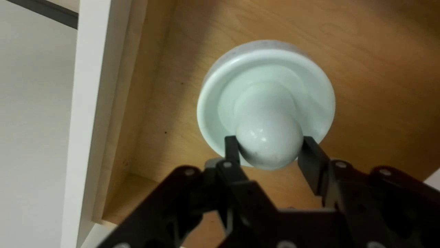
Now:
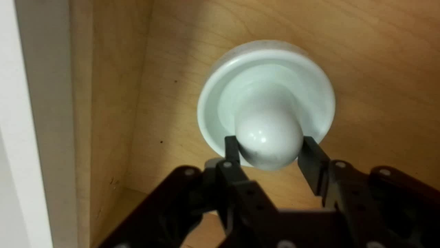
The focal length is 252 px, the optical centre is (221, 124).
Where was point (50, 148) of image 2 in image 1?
[97, 123]
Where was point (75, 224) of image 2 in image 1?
[96, 192]
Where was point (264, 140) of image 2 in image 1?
moved
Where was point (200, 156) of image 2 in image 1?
[199, 147]
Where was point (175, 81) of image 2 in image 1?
[181, 83]
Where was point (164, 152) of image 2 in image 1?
[167, 141]
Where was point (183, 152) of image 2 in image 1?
[182, 142]
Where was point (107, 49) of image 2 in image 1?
[141, 56]
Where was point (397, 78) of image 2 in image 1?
[349, 89]
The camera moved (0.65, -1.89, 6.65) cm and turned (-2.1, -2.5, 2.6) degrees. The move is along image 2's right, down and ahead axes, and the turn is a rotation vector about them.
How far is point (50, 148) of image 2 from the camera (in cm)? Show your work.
Same point in image 1: (97, 123)
Lens distortion: small
Without the rotation = (97, 123) rotated by (2.1, 2.5, -2.6) degrees = (110, 119)
Shift in x = 110 - 50 = 60 px
Pixels from centre = 110 - 221 = -111 px
Depth = (focal length × move right - pixels from centre × move ahead) / shift = (252 × 0.65 - (-111) × 6.65) / 60 = (163.8 - (-738.15)) / 60 = 901.95 / 60 = 15.0 cm
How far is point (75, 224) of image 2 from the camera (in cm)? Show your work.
Same point in image 1: (96, 192)
Lens distortion: small
Without the rotation = (96, 192) rotated by (2.1, 2.5, -2.6) degrees = (113, 186)
Shift in x = 113 - 75 = 38 px
Pixels from centre = 113 - 221 = -108 px
Depth = (focal length × move right - pixels from centre × move ahead) / shift = (252 × 0.65 - (-108) × 6.65) / 38 = (163.8 - (-718.2)) / 38 = 882 / 38 = 23.2 cm
